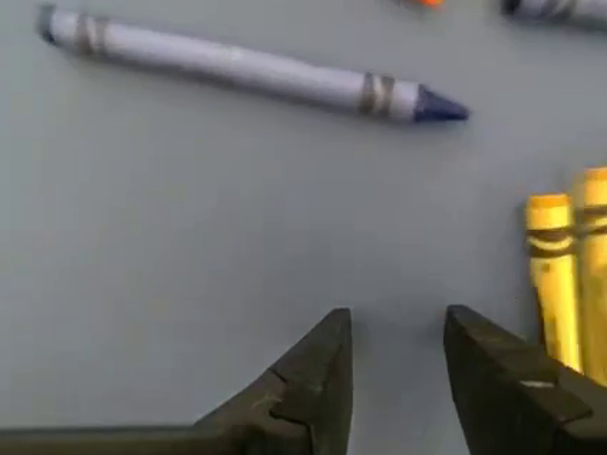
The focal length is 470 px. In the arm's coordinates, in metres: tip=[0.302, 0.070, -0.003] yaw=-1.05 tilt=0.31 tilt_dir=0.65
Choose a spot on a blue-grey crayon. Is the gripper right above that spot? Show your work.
Blue-grey crayon: pixel (254, 65)
Going straight down, the gripper lands at: (400, 336)
Error right in the image ≈ -0.032 m
Error up in the image ≈ 0.059 m
Image right, in the arm's axes = (cos(yaw), sin(yaw)) = (cos(-1.05), sin(-1.05)) = (0.498, -0.867)
Image up, in the arm's axes = (-sin(yaw), cos(yaw)) = (0.867, 0.498)
Move = error right * image right + error up * image up = -0.032 * (0.498, -0.867) + 0.059 * (0.867, 0.498) = (0.035, 0.057) m
Goal = tip + move = (0.302, 0.070) + (0.035, 0.057) = (0.337, 0.127) m
Length of the move = sqrt(0.035^2 + 0.057^2) = 0.067 m
Lined up (within 0.02 m)? 0.067 >= 0.02, so no
